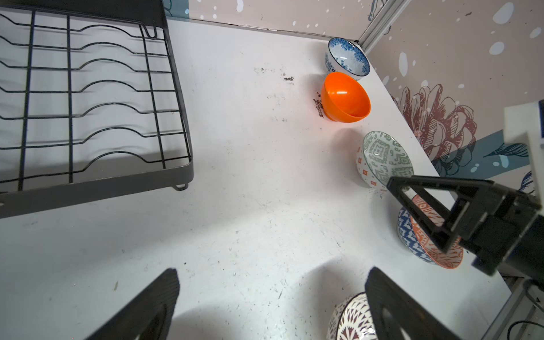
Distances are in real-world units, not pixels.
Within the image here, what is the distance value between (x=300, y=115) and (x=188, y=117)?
0.218 metres

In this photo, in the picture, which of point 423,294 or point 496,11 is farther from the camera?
point 496,11

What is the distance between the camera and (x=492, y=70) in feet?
1.424

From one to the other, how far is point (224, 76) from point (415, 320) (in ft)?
1.306

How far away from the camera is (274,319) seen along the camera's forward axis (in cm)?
24.7

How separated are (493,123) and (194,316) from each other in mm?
694

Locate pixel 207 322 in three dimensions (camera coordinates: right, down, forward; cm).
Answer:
(-7.4, 16.2, 22.2)

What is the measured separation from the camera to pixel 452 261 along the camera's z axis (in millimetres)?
330

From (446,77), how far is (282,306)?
0.645 metres

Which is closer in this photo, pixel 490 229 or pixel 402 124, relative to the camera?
pixel 490 229

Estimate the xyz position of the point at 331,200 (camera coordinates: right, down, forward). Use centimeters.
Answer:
(10.6, 5.0, 34.9)

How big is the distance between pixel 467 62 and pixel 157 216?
722 mm

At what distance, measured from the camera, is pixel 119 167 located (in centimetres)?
24.3

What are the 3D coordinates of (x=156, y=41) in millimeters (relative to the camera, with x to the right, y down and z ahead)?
(-209, -218, 342)

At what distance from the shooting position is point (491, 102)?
445mm

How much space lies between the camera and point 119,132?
258 mm

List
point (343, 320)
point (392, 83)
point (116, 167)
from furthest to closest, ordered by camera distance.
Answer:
point (392, 83), point (343, 320), point (116, 167)

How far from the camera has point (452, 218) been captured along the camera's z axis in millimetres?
183

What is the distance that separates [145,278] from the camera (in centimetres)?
21.7

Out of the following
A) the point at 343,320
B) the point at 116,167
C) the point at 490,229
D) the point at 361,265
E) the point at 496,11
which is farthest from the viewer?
the point at 496,11

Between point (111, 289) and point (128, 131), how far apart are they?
7.04 inches

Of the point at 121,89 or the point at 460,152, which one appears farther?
the point at 460,152

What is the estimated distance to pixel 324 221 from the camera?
1.074ft
